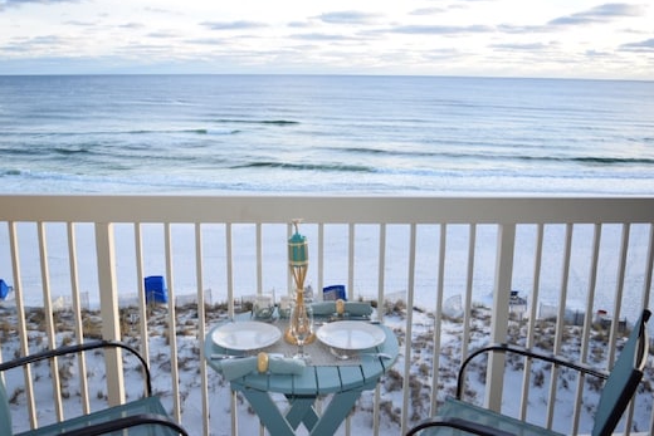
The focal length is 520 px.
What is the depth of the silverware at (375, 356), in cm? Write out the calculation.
Edge pixels: (362, 356), (392, 356)
True size ≈ 8.4 cm
Apparent size = 392 - 362 = 30 px
Distance from the camera = focal length × true size / apparent size = 520 × 8.4 / 30 = 145.6 cm
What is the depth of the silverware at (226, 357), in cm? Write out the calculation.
Edge pixels: (209, 356), (243, 356)
True size ≈ 9.8 cm
Apparent size = 243 - 209 = 34 px
Distance from the camera = focal length × true size / apparent size = 520 × 9.8 / 34 = 149.9 cm
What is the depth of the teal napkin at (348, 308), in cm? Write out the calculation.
Edge pixels: (310, 309), (373, 309)
True size ≈ 21.1 cm
Apparent size = 373 - 310 = 63 px
Distance from the camera = focal length × true size / apparent size = 520 × 21.1 / 63 = 174.2 cm
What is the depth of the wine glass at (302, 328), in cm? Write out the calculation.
Edge pixels: (295, 306), (306, 360)
True size ≈ 17.1 cm
Apparent size = √((306 - 295)² + (360 - 306)²) = 55 px
Distance from the camera = focal length × true size / apparent size = 520 × 17.1 / 55 = 161.7 cm
